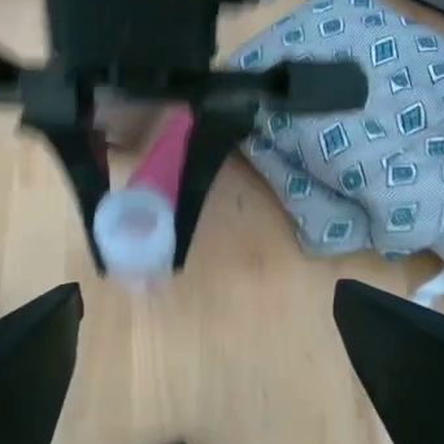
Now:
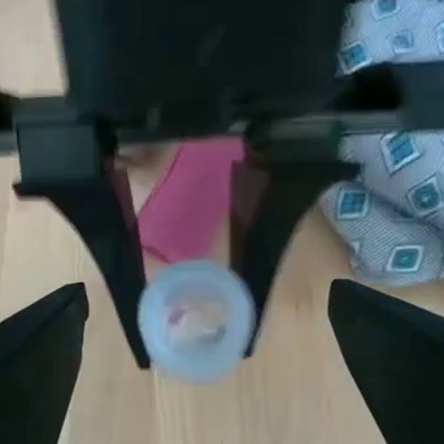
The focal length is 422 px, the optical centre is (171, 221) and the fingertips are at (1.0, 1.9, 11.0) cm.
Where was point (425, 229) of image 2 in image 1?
[354, 208]
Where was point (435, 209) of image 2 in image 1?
[359, 190]
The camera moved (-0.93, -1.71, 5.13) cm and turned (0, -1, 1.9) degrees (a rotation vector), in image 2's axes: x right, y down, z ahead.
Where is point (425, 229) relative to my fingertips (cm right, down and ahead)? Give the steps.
In image 1: (354, 208)
Lens distortion: small
With the camera's turn undone = (354, 208) rotated by (0, 1, -1.9) degrees = (362, 202)
Parallax in x = 362 − 425 = -63 px
Pixels from centre = 362 − 171 = 191 px
Depth = (focal length × move right − pixels from centre × move ahead) ÷ parallax = (422 × (-0.93) − 191 × 5.13) ÷ (-63) = (-392.46 − 979.83) ÷ (-63) = -1372.29 ÷ (-63) = 21.8 cm
Right of the camera = (x − centre x) × depth ÷ focal length = (425 − 171) × 21.8 ÷ 422 = 13.1 cm
Down from the camera = (y − centre y) × depth ÷ focal length = (229 − 221) × 21.8 ÷ 422 = 0.4 cm
From the fingertips = (right, down, depth) − fingertips = (13.1, 0.4, 21.8) − (1.0, 1.9, 11.0) = (12.1, -1.5, 10.8) cm
Between the fingers? no
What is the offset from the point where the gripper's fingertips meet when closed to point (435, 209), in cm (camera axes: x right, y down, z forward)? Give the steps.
In image 1: (359, 190)
Lens distortion: small
With the camera's turn undone = (359, 190) rotated by (0, 1, -1.9) degrees = (367, 183)
Parallax in x = 367 − 435 = -68 px
Pixels from centre = 367 − 171 = 196 px
Depth = (focal length × move right − pixels from centre × move ahead) ÷ parallax = (422 × (-0.93) − 196 × 5.13) ÷ (-68) = (-392.46 − 1005.48) ÷ (-68) = -1397.94 ÷ (-68) = 20.6 cm
Right of the camera ≈ 13.1 cm
Down from the camera ≈ -0.6 cm
From the fingertips = (right, down, depth) − fingertips = (13.1, -0.6, 20.6) − (1.0, 1.9, 11.0) = (12.1, -2.5, 9.6) cm
Between the fingers? no
